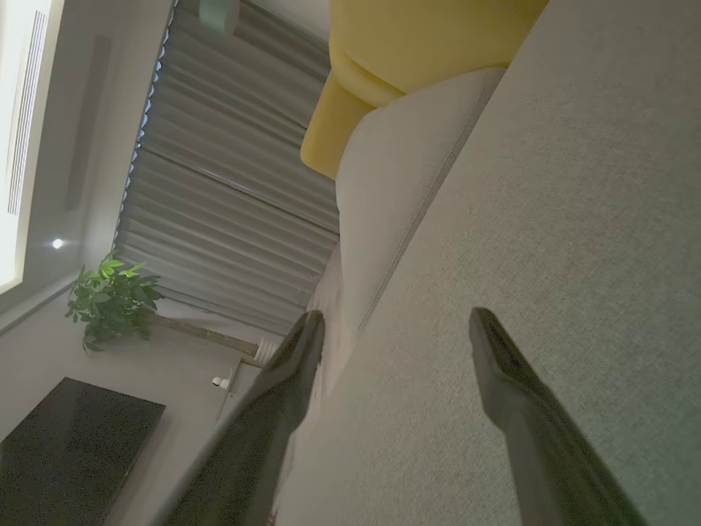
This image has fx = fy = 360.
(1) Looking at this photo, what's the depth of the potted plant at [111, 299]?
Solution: The camera is 316cm from the potted plant at [111, 299].
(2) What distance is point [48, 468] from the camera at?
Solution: 209cm or so.
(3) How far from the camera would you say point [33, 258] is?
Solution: Close to 333cm.
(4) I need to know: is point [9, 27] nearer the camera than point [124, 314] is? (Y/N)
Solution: Y
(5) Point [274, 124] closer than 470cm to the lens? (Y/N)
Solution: Y
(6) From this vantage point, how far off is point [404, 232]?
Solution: It's 62cm away.
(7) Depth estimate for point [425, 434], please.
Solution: Looks like 23cm.
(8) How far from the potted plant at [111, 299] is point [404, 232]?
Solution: About 330cm.
